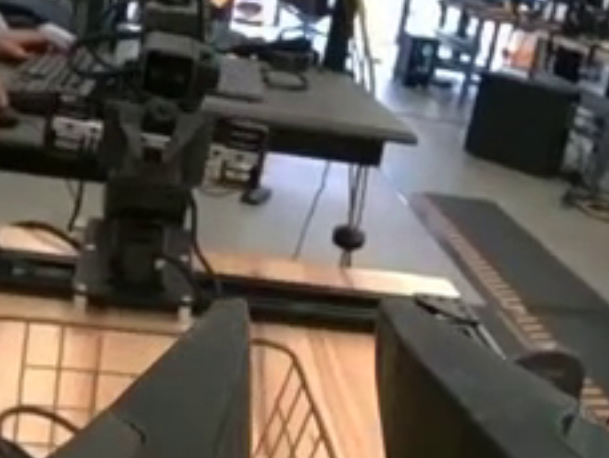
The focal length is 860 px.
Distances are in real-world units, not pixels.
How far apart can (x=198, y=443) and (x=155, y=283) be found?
0.846m

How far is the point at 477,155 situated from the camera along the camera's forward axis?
586.1 cm

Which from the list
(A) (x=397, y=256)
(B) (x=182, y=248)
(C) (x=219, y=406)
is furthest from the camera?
(A) (x=397, y=256)

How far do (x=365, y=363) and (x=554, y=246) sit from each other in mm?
3625

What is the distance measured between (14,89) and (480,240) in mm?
3166

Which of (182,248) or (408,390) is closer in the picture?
(408,390)

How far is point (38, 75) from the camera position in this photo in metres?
1.408

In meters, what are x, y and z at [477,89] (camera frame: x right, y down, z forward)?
(1.125, -0.924, 5.771)

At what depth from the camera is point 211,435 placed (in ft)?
0.232

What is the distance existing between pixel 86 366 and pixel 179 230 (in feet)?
0.664

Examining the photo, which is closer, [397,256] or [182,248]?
[182,248]

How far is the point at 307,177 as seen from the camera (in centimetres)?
431.4

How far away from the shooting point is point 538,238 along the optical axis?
4370 millimetres

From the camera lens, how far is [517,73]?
18.862 feet

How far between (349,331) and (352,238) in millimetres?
762

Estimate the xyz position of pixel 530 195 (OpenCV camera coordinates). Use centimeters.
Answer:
(129.3, -19.8, 511.6)

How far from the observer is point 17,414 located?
0.666 m

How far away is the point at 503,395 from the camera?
8.0 cm

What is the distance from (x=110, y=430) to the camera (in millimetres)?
71

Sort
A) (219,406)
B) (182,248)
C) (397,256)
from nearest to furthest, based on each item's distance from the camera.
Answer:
(219,406), (182,248), (397,256)

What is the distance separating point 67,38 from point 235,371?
1.726m

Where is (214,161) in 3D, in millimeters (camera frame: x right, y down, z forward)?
(-78, -58, 734)
